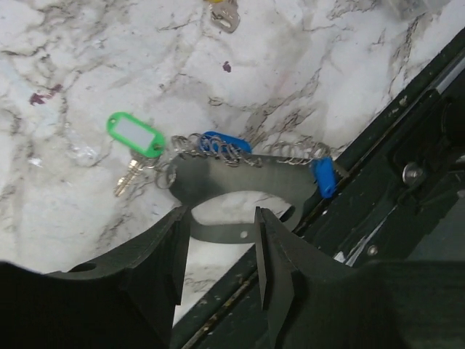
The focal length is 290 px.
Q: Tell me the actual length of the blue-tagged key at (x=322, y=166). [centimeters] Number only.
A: 4.2
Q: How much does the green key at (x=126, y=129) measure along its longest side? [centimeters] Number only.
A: 4.8
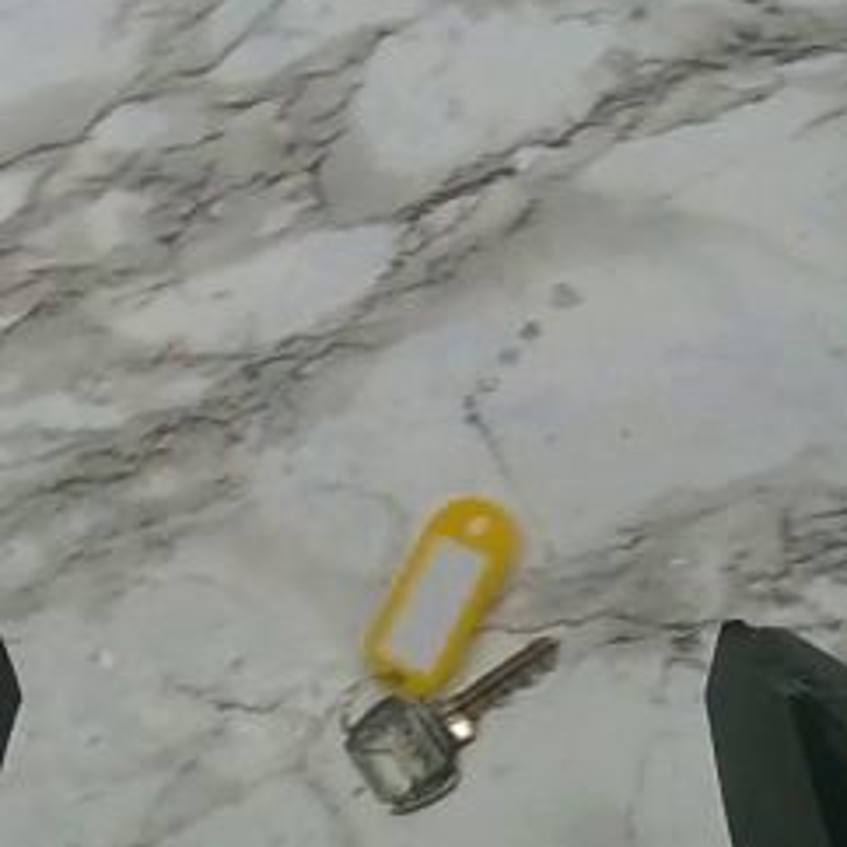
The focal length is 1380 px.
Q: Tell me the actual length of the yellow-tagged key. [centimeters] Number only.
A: 4.7
